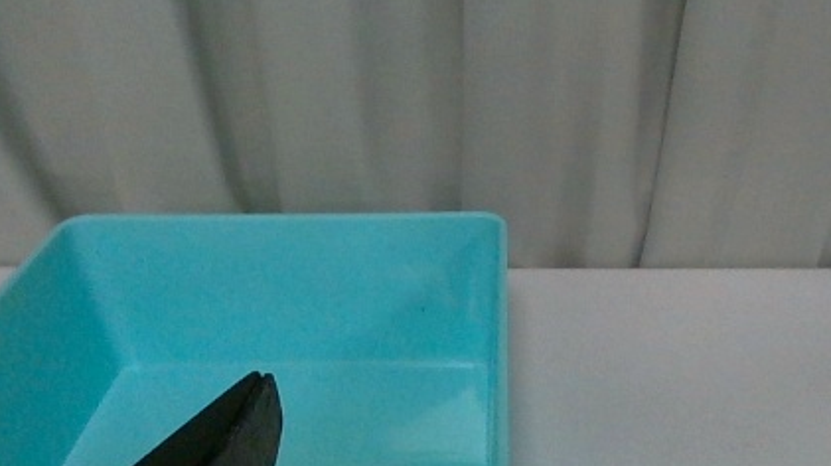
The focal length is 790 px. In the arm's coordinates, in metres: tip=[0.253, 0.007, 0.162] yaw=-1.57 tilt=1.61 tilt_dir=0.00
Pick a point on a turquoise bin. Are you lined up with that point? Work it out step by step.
Turquoise bin: at (372, 314)
Spot straight below the gripper: below the image
Offset right in the image: about -0.086 m
Offset up in the image: about 0.299 m
Image right, in the arm's axes = (cos(yaw), sin(yaw)) = (cos(-1.57), sin(-1.57)) = (0.001, -1.000)
Image up, in the arm's axes = (-sin(yaw), cos(yaw)) = (1.000, 0.001)
Move = offset right * image right + offset up * image up = -0.086 * (0.001, -1.000) + 0.299 * (1.000, 0.001) = (0.299, 0.086) m
New position = tip + move = (0.253, 0.007) + (0.299, 0.086) = (0.552, 0.093) m
Distance to move = sqrt(0.299^2 + 0.086^2) = 0.311 m
Lined up (within 0.02 m)? 0.311 >= 0.02, so no
